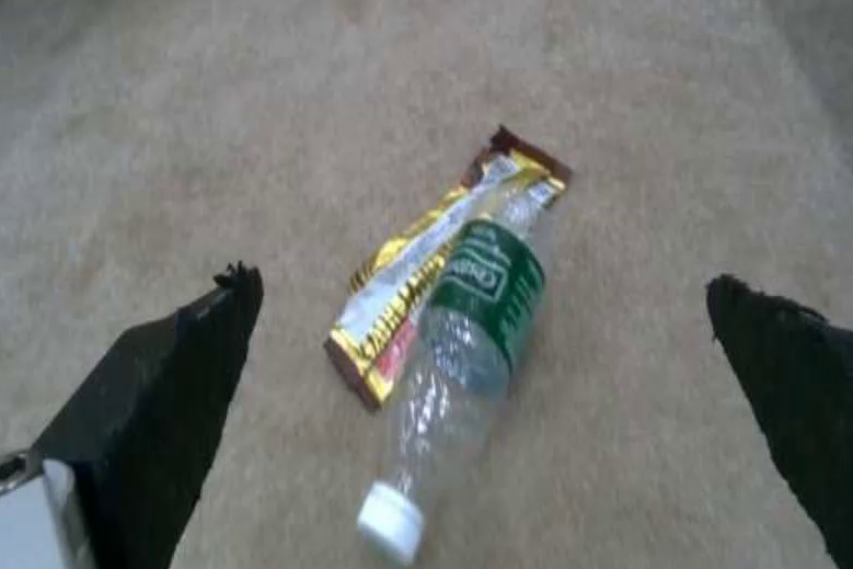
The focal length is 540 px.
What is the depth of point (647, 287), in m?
0.353
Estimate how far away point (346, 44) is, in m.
0.592
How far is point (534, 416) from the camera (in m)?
0.319
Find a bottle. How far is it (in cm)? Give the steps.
Position in the image: (475, 321)
Opposite edges: (410, 349), (507, 387)
Size in pixels = √((507 - 410)² + (387 - 349)²) = 104 px
True size ≈ 5.6 cm
Depth = focal length · true size / size in pixels = 540 · 5.6 / 104 = 29.1 cm
